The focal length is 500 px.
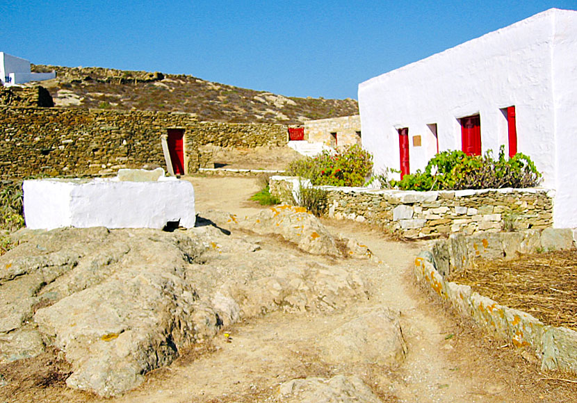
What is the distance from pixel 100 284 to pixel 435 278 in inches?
138

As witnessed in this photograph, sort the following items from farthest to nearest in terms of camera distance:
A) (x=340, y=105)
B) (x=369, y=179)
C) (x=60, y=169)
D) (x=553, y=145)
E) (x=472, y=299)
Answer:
(x=340, y=105), (x=60, y=169), (x=369, y=179), (x=553, y=145), (x=472, y=299)

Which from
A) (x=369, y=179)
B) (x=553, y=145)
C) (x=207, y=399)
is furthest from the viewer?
(x=369, y=179)

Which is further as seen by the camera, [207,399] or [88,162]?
[88,162]

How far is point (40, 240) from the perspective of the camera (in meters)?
5.46

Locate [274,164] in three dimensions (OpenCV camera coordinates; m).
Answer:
(-0.66, -1.80, 24.11)

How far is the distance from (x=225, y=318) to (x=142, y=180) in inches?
167

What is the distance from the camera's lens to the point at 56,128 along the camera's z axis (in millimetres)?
19344

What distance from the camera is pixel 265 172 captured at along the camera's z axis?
20297 millimetres

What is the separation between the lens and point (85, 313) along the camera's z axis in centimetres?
411

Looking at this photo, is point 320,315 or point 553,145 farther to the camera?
point 553,145

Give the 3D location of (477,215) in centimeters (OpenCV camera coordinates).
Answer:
(352, 27, 929)

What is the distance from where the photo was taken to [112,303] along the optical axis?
4195 millimetres

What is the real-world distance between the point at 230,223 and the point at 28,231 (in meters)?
3.24

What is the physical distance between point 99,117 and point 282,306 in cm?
1765

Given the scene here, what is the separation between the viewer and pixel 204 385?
11.5 feet

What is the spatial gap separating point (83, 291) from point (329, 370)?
233 cm

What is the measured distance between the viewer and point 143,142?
2109cm

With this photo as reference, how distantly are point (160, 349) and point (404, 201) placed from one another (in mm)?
6444

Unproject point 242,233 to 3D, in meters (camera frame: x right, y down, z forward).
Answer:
(-0.74, 0.52, 7.98)

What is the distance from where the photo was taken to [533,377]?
138 inches

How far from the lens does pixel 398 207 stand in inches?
369

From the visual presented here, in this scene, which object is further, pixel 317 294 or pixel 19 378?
pixel 317 294
